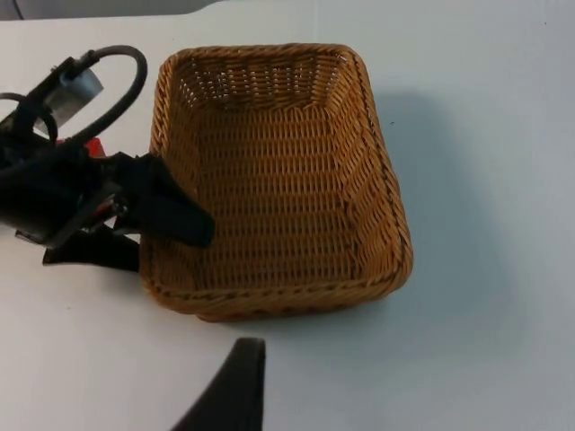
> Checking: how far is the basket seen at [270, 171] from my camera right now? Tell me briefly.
544 millimetres or so.
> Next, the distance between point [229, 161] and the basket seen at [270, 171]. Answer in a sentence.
They're about 44 millimetres apart.
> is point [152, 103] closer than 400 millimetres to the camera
No
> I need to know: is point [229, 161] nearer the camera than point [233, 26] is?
Yes
